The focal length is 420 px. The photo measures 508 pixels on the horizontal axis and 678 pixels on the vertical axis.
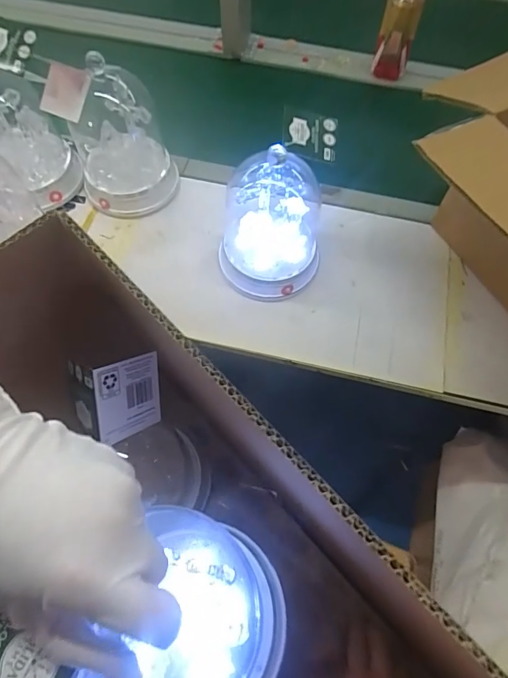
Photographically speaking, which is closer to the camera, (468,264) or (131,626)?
(131,626)

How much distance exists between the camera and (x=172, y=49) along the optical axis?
2.953ft

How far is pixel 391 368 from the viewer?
587 millimetres

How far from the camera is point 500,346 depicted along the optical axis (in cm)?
60.4

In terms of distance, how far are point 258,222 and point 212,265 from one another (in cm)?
10.6

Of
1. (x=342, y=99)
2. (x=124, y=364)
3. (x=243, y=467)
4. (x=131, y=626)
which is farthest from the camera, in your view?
(x=342, y=99)

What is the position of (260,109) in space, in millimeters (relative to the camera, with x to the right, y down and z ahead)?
(17, -538, 992)

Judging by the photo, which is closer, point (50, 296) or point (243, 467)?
point (50, 296)

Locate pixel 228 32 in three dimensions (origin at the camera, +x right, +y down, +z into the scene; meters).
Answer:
(-0.056, -0.669, 0.924)

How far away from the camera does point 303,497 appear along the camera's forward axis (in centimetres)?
50.3

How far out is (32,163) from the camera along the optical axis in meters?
0.665

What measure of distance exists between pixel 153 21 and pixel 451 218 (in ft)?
2.501

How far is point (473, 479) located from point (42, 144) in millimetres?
965

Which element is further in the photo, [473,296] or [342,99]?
[342,99]

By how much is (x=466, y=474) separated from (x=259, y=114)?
0.914m

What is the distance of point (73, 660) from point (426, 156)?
0.530 meters

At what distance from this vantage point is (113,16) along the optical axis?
919mm

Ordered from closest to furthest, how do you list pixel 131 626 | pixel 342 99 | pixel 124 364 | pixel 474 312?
1. pixel 131 626
2. pixel 124 364
3. pixel 474 312
4. pixel 342 99

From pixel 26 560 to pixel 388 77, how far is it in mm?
1018

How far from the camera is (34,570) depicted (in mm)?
167

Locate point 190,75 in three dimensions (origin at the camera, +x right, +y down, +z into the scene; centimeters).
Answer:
(-14.4, -59.9, 96.0)

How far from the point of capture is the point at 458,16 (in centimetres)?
104.6

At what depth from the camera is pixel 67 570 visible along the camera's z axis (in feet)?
0.545
